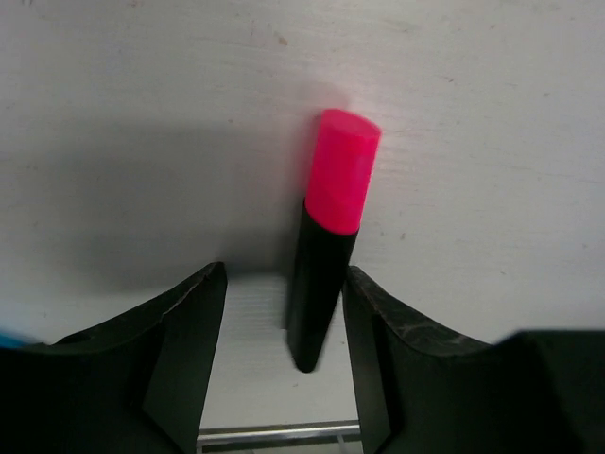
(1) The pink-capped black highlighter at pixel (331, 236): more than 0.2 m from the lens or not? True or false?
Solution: False
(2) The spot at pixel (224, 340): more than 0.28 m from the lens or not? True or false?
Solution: False
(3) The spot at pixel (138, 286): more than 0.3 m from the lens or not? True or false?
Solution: False
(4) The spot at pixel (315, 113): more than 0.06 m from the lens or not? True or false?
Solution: True
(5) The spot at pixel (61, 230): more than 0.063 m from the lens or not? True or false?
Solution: True
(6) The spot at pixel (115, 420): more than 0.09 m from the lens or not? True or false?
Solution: False
